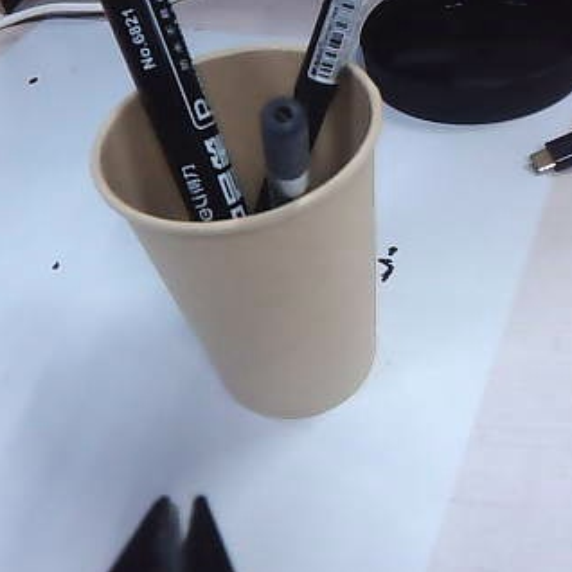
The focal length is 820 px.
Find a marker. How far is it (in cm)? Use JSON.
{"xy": [148, 33], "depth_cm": 21.3}
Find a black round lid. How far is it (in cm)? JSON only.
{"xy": [477, 38], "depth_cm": 37.2}
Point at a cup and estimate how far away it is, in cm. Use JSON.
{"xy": [254, 283], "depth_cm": 19.9}
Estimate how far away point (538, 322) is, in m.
0.257
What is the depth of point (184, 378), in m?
0.267
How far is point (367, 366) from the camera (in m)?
0.250
